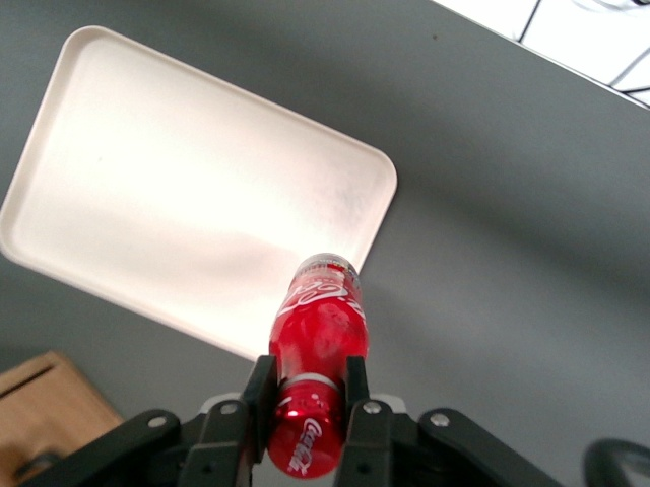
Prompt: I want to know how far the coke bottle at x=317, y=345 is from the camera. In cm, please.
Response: Roughly 15.8 cm.

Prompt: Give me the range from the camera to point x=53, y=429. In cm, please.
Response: Close to 36.8 cm.

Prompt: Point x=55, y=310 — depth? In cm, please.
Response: Its depth is about 43.6 cm.

